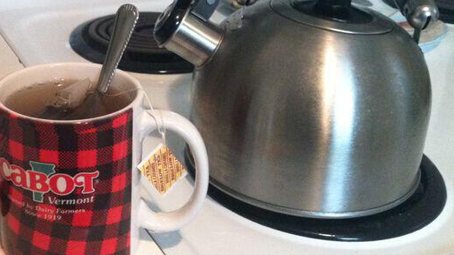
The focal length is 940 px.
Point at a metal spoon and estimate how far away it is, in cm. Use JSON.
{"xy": [105, 72], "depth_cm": 57.8}
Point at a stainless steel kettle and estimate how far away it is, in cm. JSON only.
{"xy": [306, 80], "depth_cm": 59.5}
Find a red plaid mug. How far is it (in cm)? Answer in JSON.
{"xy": [79, 179], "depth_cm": 53.3}
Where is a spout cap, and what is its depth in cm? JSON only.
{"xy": [184, 1], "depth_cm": 63.7}
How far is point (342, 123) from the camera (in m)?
0.592
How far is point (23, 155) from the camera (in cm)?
53.5
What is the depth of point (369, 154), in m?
0.600
